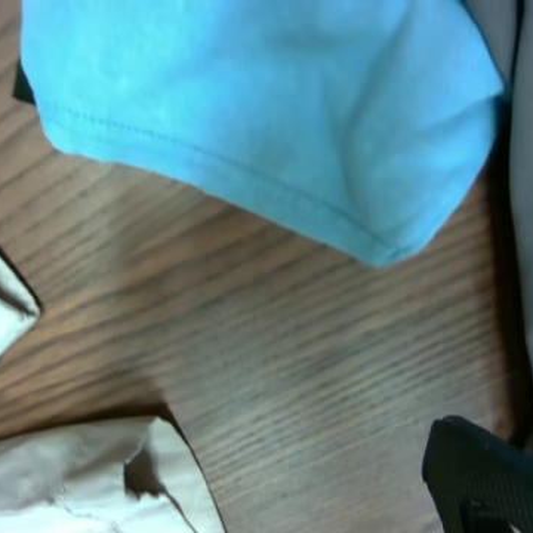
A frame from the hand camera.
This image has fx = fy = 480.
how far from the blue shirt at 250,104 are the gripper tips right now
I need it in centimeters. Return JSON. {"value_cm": 10.7}
